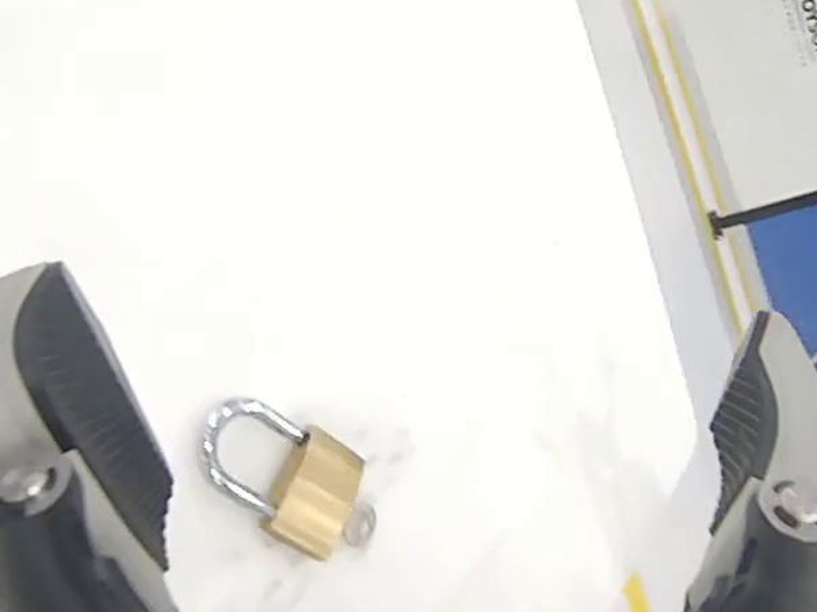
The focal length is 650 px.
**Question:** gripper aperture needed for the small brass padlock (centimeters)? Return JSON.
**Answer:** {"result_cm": 4.1}

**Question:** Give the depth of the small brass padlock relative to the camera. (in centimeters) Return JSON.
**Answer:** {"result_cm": 26.4}

